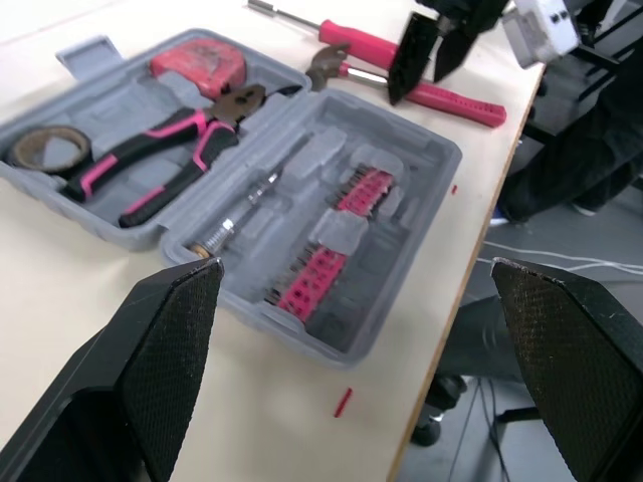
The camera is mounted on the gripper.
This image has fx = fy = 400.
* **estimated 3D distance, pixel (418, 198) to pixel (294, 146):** 93 millimeters
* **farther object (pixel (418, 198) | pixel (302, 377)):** Pixel (418, 198)
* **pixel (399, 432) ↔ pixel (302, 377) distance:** 55 millimeters
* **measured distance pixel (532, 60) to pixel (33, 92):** 360 millimeters
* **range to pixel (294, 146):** 278 millimeters
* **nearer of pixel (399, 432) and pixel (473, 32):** Pixel (399, 432)
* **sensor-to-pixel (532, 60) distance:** 284 millimeters
